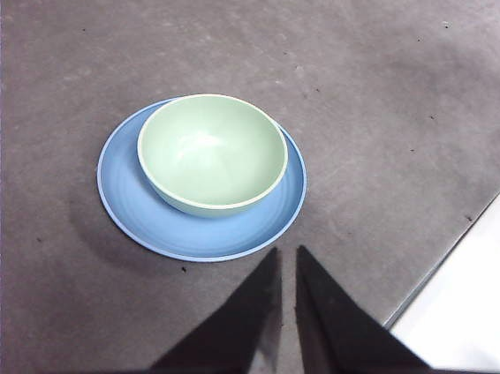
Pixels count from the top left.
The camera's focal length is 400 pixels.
The width across the green bowl works out to 13.9 cm.
The blue plate has a depth from the camera of 36.9 cm.
Relative to the camera, the green bowl sits at a depth of 43.2 cm.
